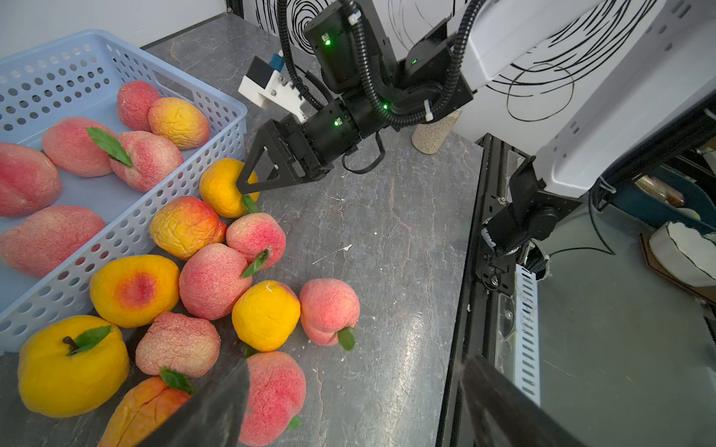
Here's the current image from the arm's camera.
Input: how far ahead of the gripper tips is the pink peach at (x=71, y=148) along its axis
(A) 9 inches
(B) 5 inches
Output: A
Input: How far are the gripper fingertips from the orange-pink peach at (x=65, y=227)?
(A) 13 inches
(B) 7 inches
Output: A
Input: What's the left-right and up-down distance between where the gripper is pointing and the pink peach at (x=71, y=148)?
(A) 13 inches to the right and 1 inch up
(B) 13 inches to the left and 1 inch down
(C) 13 inches to the left and 1 inch up
(D) 13 inches to the right and 1 inch down
Output: C
Input: For alignment with the red peach at (x=212, y=284), is a left correction of the hand required?
(A) No
(B) Yes
Output: B
